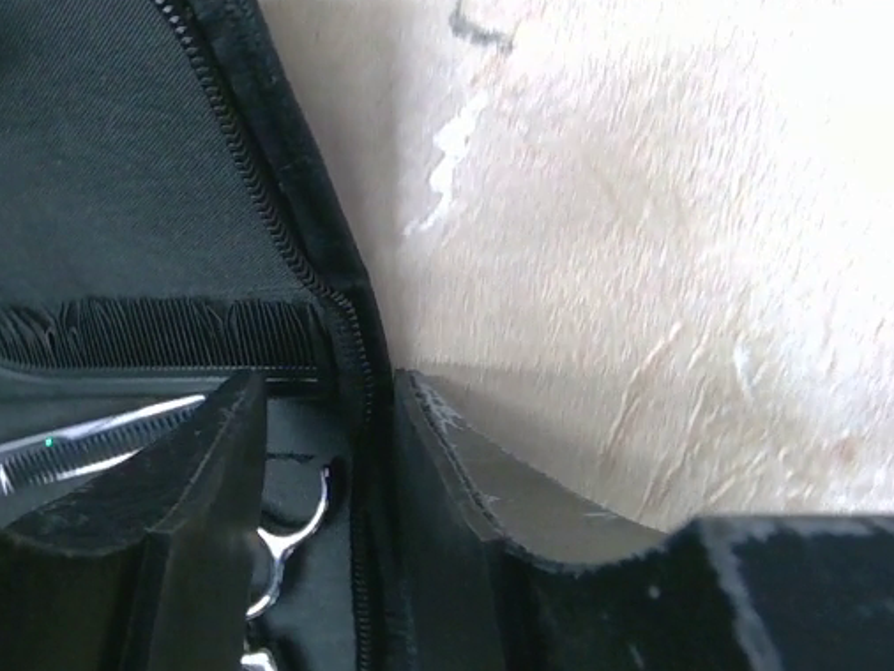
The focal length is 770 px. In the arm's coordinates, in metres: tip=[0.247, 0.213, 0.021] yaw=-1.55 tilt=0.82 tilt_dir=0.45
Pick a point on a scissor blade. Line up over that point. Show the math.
Scissor blade: pixel (75, 440)
Going straight down, the gripper lands at: (330, 392)
Error right in the picture ≈ -0.062 m
Error up in the picture ≈ -0.018 m
Picture right, in the arm's axes = (cos(yaw), sin(yaw)) = (cos(-1.55), sin(-1.55)) = (0.021, -1.000)
Picture up, in the arm's axes = (-sin(yaw), cos(yaw)) = (1.000, 0.021)
Move = error right · picture right + error up · picture up = -0.062 · (0.021, -1.000) + (-0.018) · (1.000, 0.021) = (-0.019, 0.062) m
New position = tip + move = (0.247, 0.213) + (-0.019, 0.062) = (0.228, 0.275) m
Distance to move = √((-0.019)² + 0.062²) = 0.065 m
Lined up before the move (within 0.02 m)? 0.065 ≥ 0.02, so no
